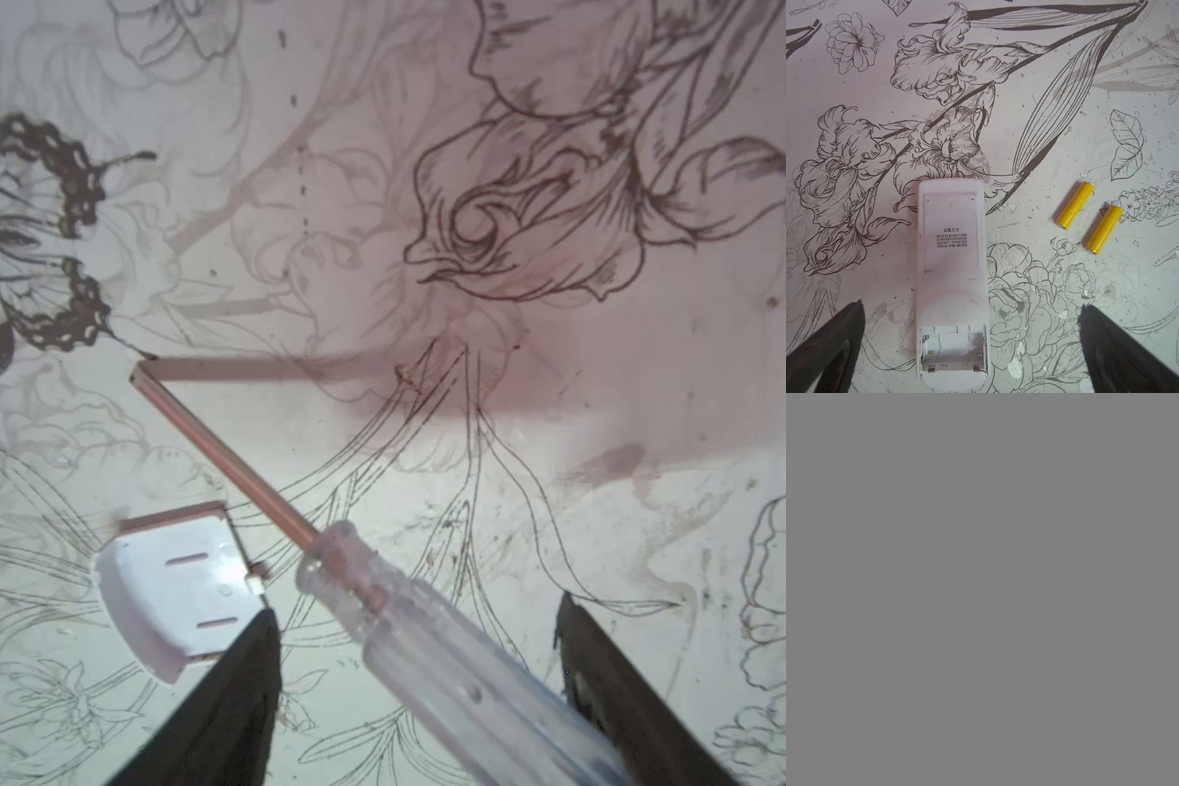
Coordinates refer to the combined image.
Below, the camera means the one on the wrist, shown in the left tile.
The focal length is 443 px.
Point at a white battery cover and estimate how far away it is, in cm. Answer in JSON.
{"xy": [181, 584], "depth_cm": 13.6}
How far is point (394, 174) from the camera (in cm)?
9.8
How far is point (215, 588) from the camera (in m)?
0.136
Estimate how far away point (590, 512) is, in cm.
11.9
